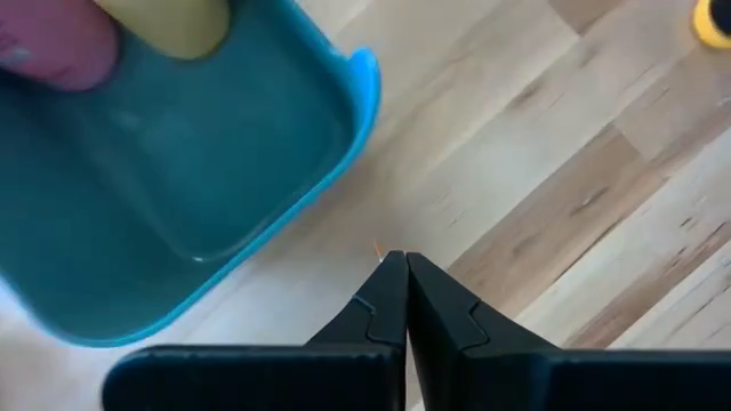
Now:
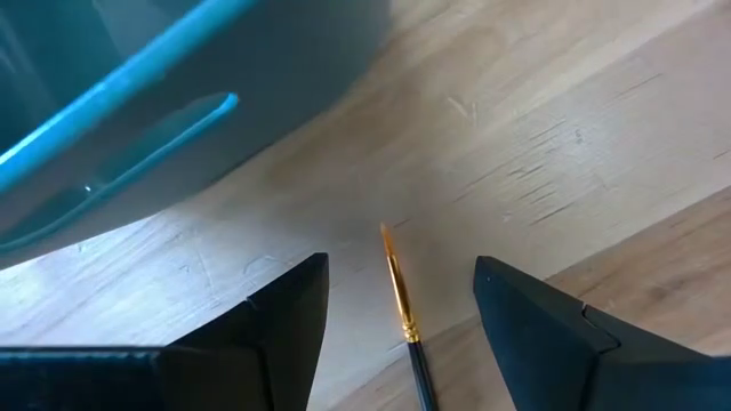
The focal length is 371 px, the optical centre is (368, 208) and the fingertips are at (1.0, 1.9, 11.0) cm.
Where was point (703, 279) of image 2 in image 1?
[537, 236]
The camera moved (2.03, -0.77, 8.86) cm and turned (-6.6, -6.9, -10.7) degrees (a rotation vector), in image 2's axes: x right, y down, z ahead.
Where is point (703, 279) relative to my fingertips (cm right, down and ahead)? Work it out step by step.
Match in image 1: (537, 236)
Lens distortion: small
Without the rotation = (537, 236) rotated by (6.6, 6.9, 10.7) degrees = (588, 231)
Shift in x = 588 - 703 = -115 px
Pixels from centre = 588 - 368 = 220 px
Depth = (focal length * move right - pixels from centre * move ahead) / shift = (371 * 2.03 - 220 * 8.86) / (-115) = (753.13 - 1949.2) / (-115) = -1196.07 / (-115) = 10.4 cm
Right of the camera = (x - centre x) * depth / focal length = (703 - 368) * 10.4 / 371 = 9.4 cm
Down from the camera = (y - centre y) * depth / focal length = (279 - 208) * 10.4 / 371 = 2.0 cm
Offset = (right, down, depth) - fingertips = (9.4, 2.0, 10.4) - (1.0, 1.9, 11.0) = (8.4, 0.1, -0.6) cm
Between the fingers? no
